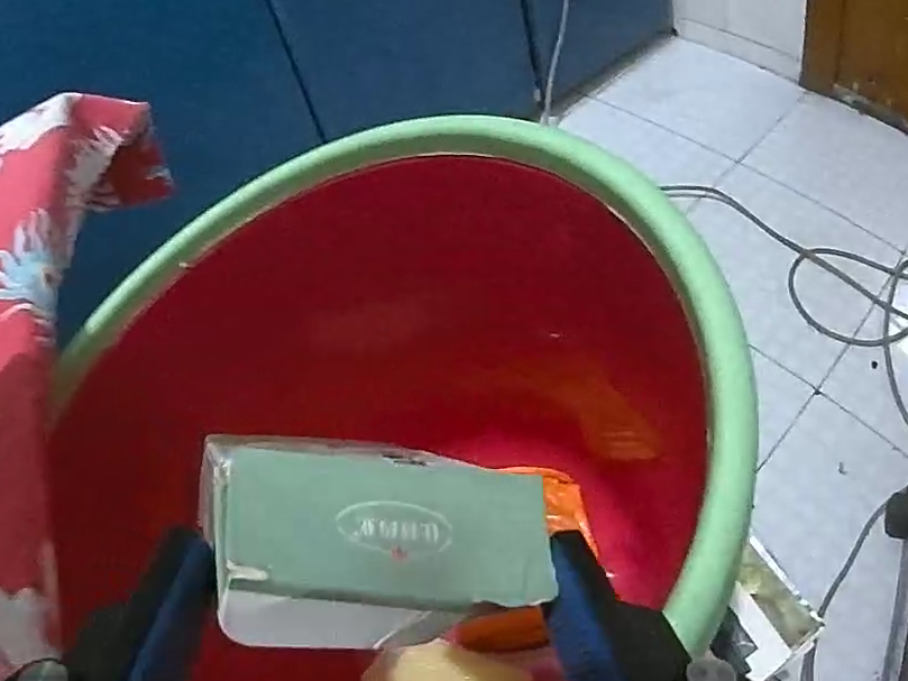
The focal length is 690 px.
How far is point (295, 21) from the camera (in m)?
0.726
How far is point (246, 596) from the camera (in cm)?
9.6
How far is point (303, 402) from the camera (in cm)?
35.8
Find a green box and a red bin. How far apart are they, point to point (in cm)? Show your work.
Green box: pixel (377, 539), depth ≈ 10.5 cm
Red bin: pixel (714, 342), depth ≈ 15.5 cm
Gap across the image ≈ 8.9 cm
Depth gap = 15.5 − 10.5 = 5.0 cm
Total distance = √(gap across the image² + depth gap²) = √(8.9² + 5.0²) = 10.2 cm
